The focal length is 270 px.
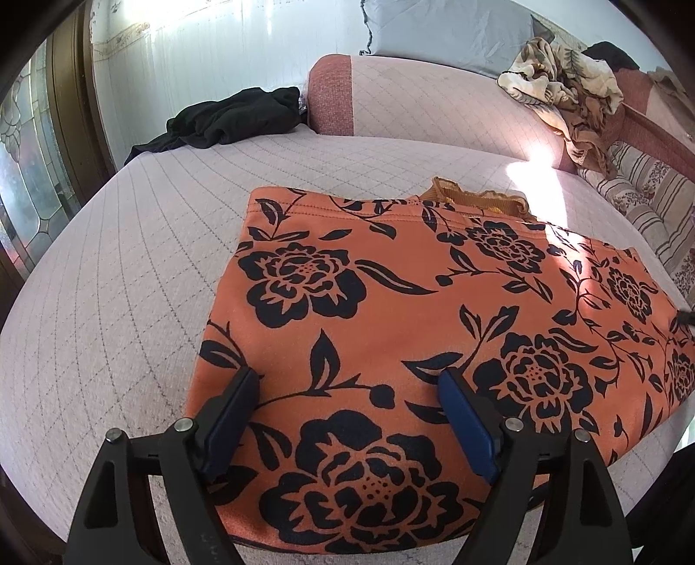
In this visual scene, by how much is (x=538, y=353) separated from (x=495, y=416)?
0.248 feet

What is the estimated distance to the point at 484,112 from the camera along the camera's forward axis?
47.2cm

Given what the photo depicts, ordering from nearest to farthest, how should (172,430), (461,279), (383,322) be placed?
1. (172,430)
2. (383,322)
3. (461,279)

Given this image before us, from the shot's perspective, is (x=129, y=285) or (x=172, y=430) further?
(x=129, y=285)

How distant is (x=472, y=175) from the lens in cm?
37.1

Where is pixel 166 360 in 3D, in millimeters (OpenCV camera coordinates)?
(-119, 42, 143)

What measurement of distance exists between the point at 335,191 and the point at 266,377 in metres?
0.247

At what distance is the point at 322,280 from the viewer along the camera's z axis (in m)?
0.154

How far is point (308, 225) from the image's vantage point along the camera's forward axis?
0.630 ft

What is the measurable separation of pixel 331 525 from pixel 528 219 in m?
0.331

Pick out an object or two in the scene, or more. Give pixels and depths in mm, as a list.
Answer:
- bed [130,282]: 191 mm
- orange floral garment [391,313]: 140 mm

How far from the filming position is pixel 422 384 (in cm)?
11.2

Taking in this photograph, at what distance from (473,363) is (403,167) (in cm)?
33.8

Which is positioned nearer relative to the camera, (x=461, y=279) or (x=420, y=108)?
(x=461, y=279)

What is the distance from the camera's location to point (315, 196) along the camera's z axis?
0.694ft

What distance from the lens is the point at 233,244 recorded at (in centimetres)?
22.4

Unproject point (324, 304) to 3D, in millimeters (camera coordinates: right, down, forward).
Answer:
(-12, 4, 142)

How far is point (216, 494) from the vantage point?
73 mm
